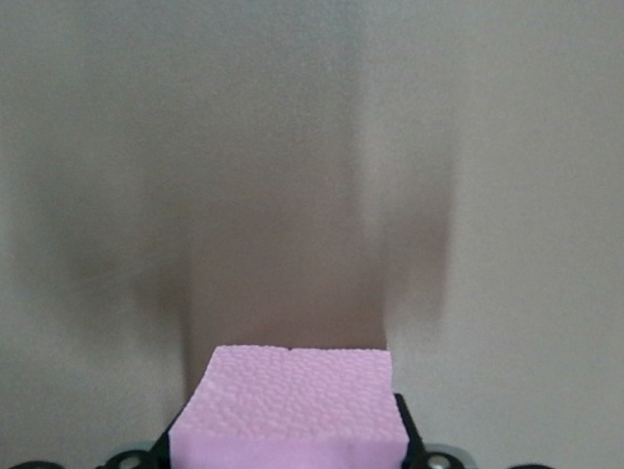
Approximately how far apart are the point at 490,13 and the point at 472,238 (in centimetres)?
7.2

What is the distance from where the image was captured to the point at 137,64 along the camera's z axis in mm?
154

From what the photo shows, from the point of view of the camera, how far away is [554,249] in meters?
0.169

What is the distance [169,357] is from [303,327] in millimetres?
47

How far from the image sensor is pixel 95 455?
0.176m

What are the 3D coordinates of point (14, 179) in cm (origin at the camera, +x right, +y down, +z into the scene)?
(-9.4, -1.7, 15.9)

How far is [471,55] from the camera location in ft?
0.514

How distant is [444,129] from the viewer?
0.160m

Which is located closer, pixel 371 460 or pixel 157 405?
pixel 371 460

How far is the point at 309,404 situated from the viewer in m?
0.130

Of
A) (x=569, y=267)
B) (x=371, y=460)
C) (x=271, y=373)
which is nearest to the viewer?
(x=371, y=460)

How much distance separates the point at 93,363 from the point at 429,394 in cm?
11.8

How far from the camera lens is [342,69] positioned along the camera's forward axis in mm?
156

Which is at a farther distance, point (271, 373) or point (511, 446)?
point (511, 446)

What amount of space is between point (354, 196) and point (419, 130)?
0.098ft

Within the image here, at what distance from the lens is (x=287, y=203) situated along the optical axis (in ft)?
0.534

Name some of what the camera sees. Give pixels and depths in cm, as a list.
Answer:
- pink block (286, 447): 11.6 cm

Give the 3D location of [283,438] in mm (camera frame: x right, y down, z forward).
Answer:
(-7, 48, 116)
